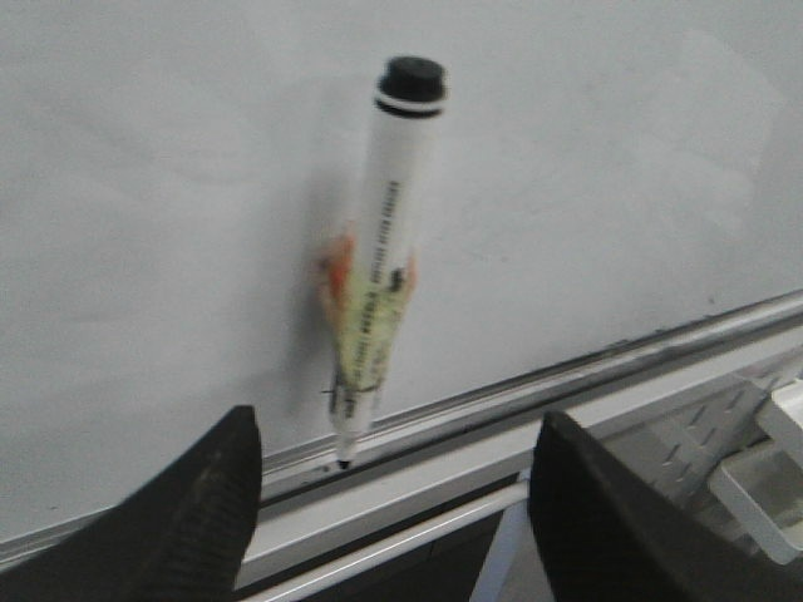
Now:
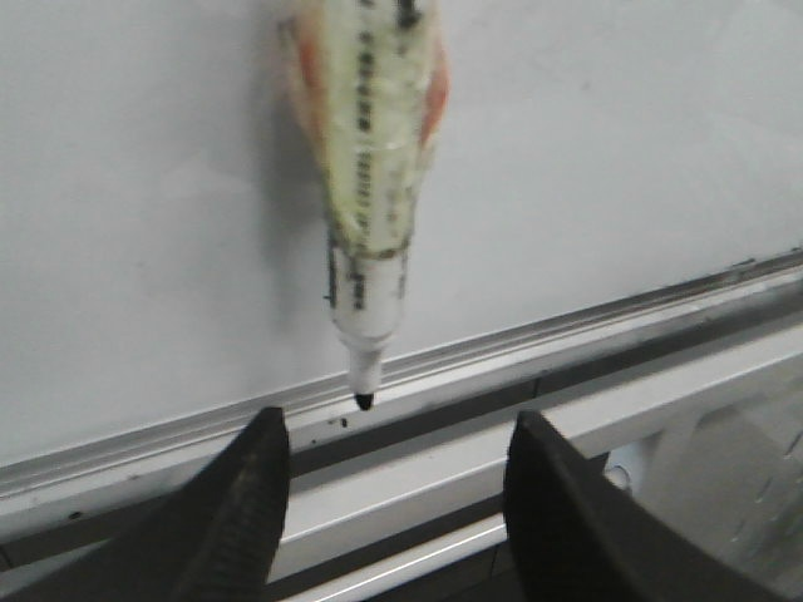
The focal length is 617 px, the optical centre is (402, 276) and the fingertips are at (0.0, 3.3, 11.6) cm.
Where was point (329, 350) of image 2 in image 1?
[323, 423]
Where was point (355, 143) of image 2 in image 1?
[359, 338]
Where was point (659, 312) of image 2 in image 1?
[553, 380]
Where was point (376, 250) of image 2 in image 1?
[363, 387]
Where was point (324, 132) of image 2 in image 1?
[341, 328]
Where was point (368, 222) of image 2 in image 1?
[360, 374]
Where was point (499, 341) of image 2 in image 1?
[438, 407]
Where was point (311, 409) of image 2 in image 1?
[304, 461]
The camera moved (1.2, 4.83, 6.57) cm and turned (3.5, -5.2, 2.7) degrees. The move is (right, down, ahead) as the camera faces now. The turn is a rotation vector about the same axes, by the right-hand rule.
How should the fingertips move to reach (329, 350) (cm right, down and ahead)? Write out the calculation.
Match in image 1: (323, 423)
Lens distortion: small
Corrected for the turn = (323, 423) rotated by (-3.5, 5.2, -2.7) degrees = (387, 465)
Parallax in y = 465 − 350 = 115 px
Pixels from centre = 465 − 276 = 189 px
Depth = (focal length × move down − pixels from centre × move ahead) / parallax = (617 × 4.83 − 189 × 6.57) / 115 = (2980.11 − 1241.73) / 115 = 1738.38 / 115 = 15.1 cm
Right of the camera = (x − centre x) × depth / focal length = (329 − 402) × 15.1 / 617 = -1.8 cm
Down from the camera = (y − centre y) × depth / focal length = (350 − 276) × 15.1 / 617 = 1.8 cm
From the fingertips = (right, down, depth) − fingertips = (-1.8, 1.8, 15.1) − (0.0, 3.3, 11.6) = (-1.8, -1.5, 3.5) cm
Between the fingers? no
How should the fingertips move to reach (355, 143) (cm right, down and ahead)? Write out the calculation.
Match in image 1: (359, 338)
Lens distortion: small
Corrected for the turn = (359, 338) rotated by (-3.5, 5.2, -2.7) degrees = (419, 377)
Parallax in y = 377 − 143 = 234 px
Pixels from centre = 377 − 276 = 101 px
Depth = (focal length × move down − pixels from centre × move ahead) / parallax = (617 × 4.83 − 101 × 6.57) / 234 = (2980.11 − 663.57) / 234 = 2316.54 / 234 = 9.9 cm
Right of the camera = (x − centre x) × depth / focal length = (355 − 402) × 9.9 / 617 = -0.8 cm
Down from the camera = (y − centre y) × depth / focal length = (143 − 276) × 9.9 / 617 = -2.1 cm
From the fingertips = (right, down, depth) − fingertips = (-0.8, -2.1, 9.9) − (0.0, 3.3, 11.6) = (-0.8, -5.4, -1.7) cm
Between the fingers? no
